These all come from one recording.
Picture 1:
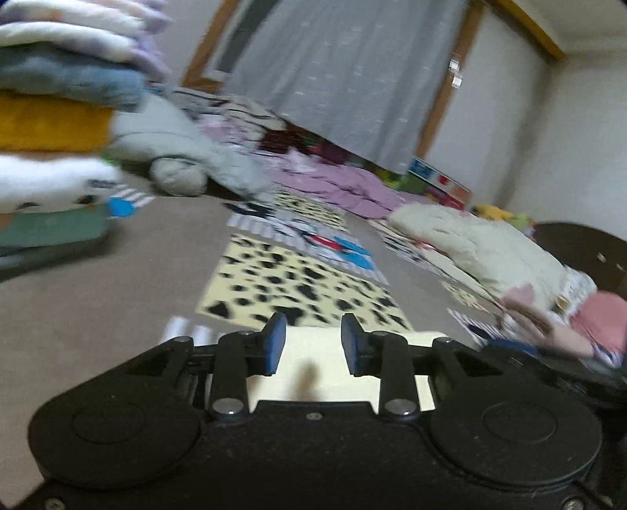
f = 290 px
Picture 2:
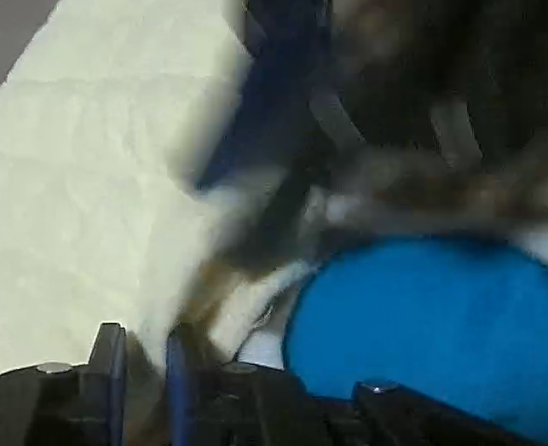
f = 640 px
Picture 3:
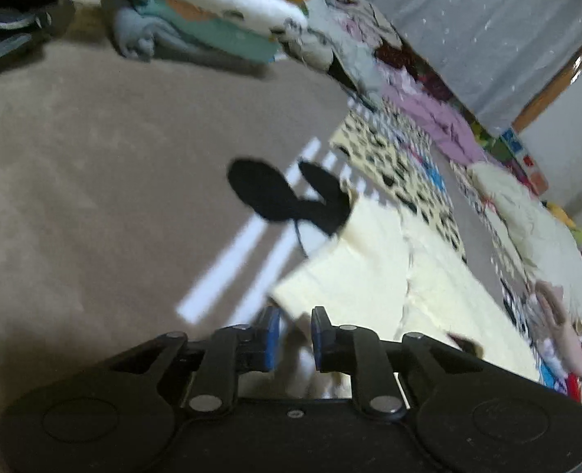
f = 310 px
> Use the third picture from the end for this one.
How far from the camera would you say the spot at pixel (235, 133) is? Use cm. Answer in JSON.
{"answer_cm": 114.5}
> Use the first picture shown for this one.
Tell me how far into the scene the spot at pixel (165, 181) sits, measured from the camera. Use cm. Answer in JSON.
{"answer_cm": 50.7}
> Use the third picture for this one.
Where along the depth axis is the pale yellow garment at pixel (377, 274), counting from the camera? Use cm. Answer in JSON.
{"answer_cm": 22.9}
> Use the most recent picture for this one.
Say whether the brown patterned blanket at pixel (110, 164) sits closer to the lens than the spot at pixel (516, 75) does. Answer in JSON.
{"answer": true}
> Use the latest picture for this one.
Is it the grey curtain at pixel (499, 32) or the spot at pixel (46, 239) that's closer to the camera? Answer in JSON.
{"answer": "spot at pixel (46, 239)"}
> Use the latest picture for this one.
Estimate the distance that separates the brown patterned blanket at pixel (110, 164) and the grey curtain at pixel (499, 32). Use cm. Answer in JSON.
{"answer_cm": 184.6}
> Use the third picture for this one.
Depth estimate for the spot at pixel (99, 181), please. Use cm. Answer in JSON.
{"answer_cm": 14.2}
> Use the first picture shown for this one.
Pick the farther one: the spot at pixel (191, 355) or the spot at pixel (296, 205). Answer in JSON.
{"answer": "spot at pixel (296, 205)"}
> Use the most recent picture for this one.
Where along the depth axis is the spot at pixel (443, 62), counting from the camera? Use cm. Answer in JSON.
{"answer_cm": 129.0}
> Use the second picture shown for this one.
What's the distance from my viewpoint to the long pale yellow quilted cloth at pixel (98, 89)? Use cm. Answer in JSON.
{"answer_cm": 22.4}
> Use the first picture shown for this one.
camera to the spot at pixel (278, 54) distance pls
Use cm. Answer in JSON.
{"answer_cm": 130.9}
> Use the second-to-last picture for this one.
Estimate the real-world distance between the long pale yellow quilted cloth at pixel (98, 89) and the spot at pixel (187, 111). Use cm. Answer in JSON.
{"answer_cm": 5.5}
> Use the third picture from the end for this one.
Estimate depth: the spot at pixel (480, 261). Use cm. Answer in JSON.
{"answer_cm": 90.3}
